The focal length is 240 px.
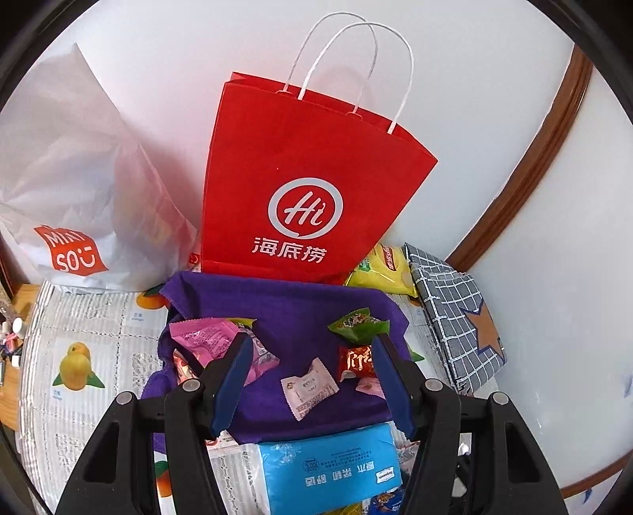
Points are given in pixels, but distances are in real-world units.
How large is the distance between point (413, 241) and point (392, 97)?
361mm

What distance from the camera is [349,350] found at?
0.318 m

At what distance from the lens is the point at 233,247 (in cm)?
28.7

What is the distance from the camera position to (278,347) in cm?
31.0

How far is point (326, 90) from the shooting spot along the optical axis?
26.1 centimetres

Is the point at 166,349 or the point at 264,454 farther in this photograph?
the point at 166,349

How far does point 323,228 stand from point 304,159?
0.095m

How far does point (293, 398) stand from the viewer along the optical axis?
25.7 cm

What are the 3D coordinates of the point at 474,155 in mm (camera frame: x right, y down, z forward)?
(346, -256, 387)

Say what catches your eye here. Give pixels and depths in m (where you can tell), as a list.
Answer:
- red paper bag (305, 189): 0.241 m
- grey checked pouch (455, 317): 0.473 m
- blue tissue box (328, 472): 0.177 m
- purple cloth (293, 313): 0.350 m
- yellow chip bag (380, 271): 0.427 m
- white Miniso bag (75, 197)

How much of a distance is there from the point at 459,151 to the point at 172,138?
50.6cm

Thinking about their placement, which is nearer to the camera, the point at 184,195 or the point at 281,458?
the point at 281,458

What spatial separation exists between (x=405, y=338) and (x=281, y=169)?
1.127 ft

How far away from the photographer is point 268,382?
0.274 meters

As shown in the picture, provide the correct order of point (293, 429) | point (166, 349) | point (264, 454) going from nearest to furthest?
point (264, 454) → point (166, 349) → point (293, 429)

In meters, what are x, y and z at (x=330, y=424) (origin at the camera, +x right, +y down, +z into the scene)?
(0.022, 0.174, 0.245)

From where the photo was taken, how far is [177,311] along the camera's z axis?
0.259 metres

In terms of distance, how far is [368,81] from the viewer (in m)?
0.256
